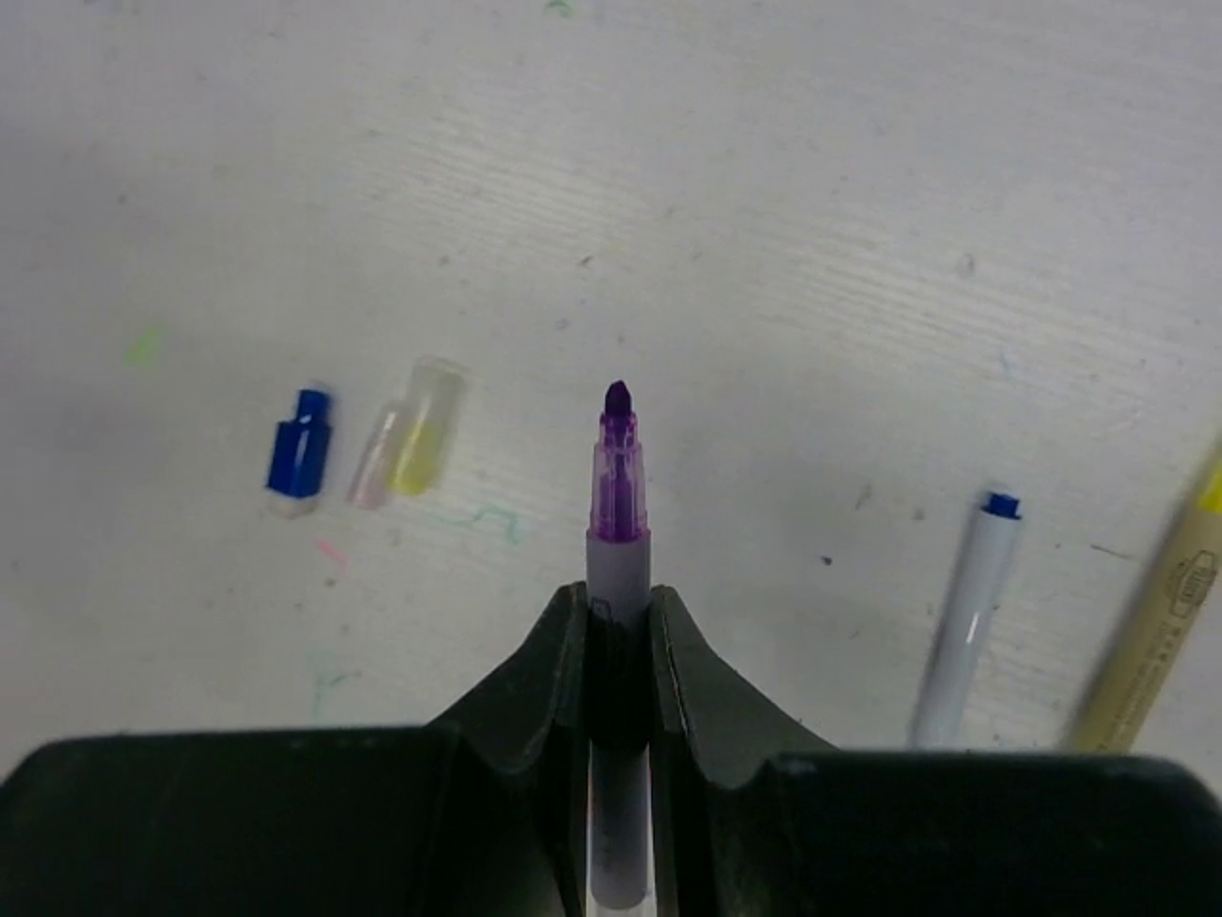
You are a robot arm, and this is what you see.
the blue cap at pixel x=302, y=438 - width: 1.5 centimetres
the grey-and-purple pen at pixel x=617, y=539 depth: 12.3 centimetres
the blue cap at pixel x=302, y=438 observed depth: 22.9 centimetres
